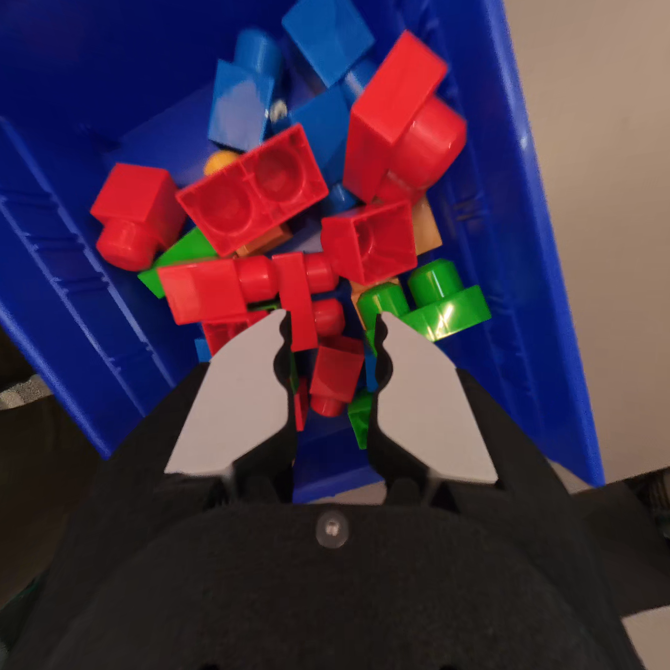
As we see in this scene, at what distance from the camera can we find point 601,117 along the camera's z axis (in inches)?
6.68

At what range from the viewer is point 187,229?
7.88 inches

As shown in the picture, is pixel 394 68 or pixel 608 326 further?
pixel 608 326

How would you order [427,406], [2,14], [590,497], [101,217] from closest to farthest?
[427,406]
[2,14]
[101,217]
[590,497]

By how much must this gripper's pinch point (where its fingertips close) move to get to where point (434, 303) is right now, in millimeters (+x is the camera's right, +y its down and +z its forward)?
(52, -6, 1)

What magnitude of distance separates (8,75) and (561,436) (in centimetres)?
30.8

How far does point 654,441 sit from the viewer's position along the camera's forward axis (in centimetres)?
23.0

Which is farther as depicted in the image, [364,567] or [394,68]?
[394,68]

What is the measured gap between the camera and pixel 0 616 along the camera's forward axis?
1207mm

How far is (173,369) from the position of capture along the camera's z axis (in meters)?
0.184

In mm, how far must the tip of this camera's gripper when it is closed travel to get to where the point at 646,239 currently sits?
219

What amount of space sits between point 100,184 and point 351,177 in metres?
0.165

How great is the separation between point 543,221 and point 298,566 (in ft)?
0.395

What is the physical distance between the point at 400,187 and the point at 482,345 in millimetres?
107

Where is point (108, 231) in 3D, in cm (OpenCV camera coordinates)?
(-12.5, -5.7, 15.5)

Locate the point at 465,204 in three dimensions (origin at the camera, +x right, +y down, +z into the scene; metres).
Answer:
(0.061, -0.061, 0.131)

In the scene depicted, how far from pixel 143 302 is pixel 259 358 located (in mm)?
135

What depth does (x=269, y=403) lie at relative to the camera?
0.256ft

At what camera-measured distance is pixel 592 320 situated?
205 mm

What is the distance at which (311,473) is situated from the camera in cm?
21.2

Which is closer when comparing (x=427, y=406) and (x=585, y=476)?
(x=427, y=406)

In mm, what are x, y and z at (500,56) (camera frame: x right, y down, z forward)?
(50, -84, 85)

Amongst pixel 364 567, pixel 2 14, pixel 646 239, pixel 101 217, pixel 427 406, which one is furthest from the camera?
pixel 646 239

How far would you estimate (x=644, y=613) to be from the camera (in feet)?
1.243

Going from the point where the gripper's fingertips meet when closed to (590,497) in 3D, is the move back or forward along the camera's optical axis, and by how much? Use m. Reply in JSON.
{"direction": "forward", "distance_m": 0.179}

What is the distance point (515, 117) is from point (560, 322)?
72 millimetres

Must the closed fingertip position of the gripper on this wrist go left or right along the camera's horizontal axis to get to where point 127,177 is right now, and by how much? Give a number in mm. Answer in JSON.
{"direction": "left", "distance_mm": 120}
